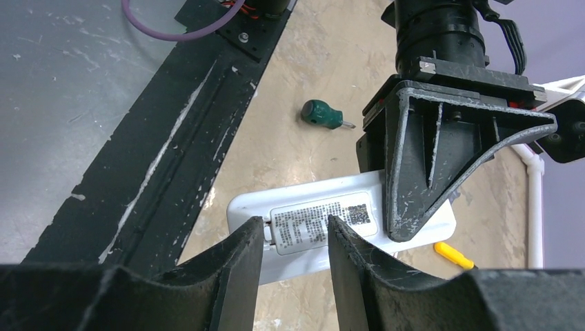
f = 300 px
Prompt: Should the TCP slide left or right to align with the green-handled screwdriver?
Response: right

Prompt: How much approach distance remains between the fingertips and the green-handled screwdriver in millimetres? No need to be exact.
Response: 246 millimeters

